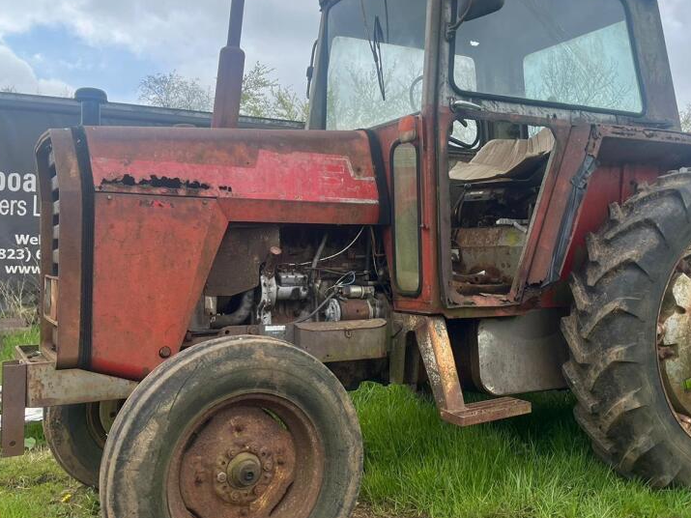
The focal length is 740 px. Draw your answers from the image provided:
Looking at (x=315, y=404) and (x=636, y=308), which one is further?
(x=636, y=308)

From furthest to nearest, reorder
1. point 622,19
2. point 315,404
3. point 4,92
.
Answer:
point 4,92 > point 622,19 > point 315,404

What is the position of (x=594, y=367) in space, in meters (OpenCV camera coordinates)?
(1.06, 0.46, 3.12)

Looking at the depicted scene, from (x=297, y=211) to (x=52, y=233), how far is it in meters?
0.98

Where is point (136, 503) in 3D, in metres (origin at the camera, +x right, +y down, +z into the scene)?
(-0.63, 0.74, 2.29)

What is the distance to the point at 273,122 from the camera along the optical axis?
28.5ft

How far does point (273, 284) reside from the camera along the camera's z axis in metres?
3.21

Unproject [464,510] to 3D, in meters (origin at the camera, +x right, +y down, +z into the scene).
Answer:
(0.49, 1.04, 3.07)

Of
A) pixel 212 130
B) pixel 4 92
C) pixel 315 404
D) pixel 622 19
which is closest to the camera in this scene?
pixel 315 404

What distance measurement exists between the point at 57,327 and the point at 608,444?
2307 mm

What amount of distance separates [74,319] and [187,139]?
830mm

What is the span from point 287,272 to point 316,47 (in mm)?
1632

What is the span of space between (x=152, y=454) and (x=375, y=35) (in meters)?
2.27

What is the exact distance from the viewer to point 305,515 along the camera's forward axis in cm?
258

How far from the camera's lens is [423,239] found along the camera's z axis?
10.3 ft

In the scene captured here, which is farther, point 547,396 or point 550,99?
point 547,396

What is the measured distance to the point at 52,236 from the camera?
3.02 meters

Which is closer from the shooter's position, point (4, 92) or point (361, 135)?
point (361, 135)

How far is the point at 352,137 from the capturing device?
11.0ft

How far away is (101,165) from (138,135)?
0.71ft

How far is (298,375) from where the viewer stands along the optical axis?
256 centimetres

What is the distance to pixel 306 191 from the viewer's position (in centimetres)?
314

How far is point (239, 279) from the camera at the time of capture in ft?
10.4
